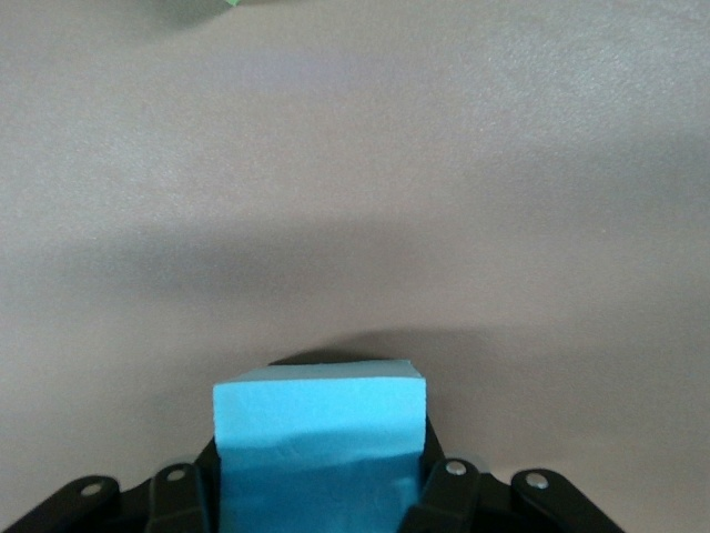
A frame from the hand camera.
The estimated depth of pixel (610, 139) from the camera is 14.9 centimeters.
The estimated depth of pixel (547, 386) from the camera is 17.1 centimeters.
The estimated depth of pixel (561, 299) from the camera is 16.3 centimeters.
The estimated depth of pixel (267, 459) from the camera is 12.2 centimeters.
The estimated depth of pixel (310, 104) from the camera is 15.8 centimeters.
